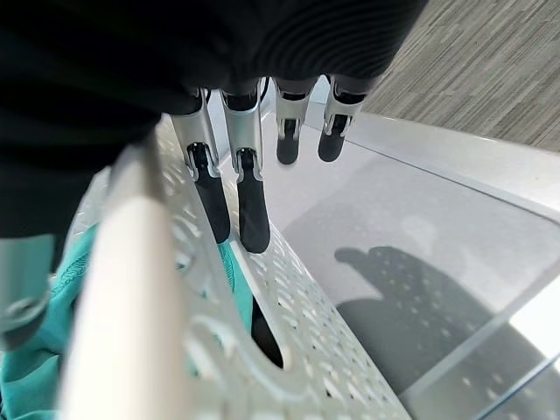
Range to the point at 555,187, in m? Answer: 0.16
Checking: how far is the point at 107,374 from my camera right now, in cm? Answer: 5
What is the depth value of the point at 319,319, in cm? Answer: 14
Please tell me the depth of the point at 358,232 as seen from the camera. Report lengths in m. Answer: 0.24
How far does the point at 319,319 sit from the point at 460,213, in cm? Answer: 13
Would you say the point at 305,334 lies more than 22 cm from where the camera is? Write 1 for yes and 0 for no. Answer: 0
